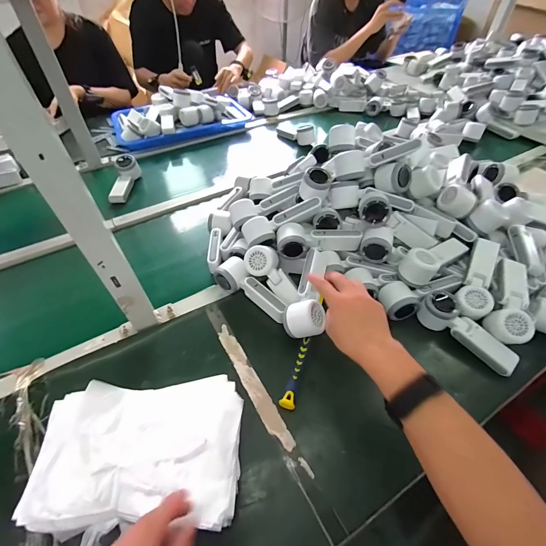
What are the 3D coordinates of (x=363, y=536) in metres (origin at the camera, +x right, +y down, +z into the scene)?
(0.282, 0.822, 0.936)

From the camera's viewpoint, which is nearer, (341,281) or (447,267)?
(341,281)

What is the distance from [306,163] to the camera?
0.660 meters

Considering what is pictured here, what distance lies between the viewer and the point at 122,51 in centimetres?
206.4

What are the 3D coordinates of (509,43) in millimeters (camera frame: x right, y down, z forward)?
(982, -954, 1247)

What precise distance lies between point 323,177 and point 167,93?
2.719ft

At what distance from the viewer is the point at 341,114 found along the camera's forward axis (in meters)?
1.246

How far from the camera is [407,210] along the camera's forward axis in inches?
24.18

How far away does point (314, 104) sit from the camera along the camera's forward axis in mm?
1226

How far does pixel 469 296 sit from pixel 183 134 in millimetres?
980

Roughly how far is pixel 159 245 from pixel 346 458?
0.600 meters

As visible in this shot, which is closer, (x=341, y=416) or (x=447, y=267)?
(x=341, y=416)

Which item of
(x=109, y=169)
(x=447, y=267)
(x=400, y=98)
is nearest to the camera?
(x=447, y=267)

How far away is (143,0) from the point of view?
1322 millimetres

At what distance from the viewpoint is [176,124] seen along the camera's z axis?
1.073m

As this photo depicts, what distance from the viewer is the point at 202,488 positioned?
14.00 inches

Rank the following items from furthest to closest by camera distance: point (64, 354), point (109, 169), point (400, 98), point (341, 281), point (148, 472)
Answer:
1. point (400, 98)
2. point (109, 169)
3. point (64, 354)
4. point (341, 281)
5. point (148, 472)

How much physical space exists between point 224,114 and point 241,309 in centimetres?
86.7

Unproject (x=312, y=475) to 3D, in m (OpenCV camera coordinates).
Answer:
(0.053, 0.273, 0.405)

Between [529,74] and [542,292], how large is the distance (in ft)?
3.343

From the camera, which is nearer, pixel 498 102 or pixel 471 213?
pixel 471 213

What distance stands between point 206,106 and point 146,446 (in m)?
1.064

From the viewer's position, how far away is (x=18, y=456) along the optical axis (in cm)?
42.0
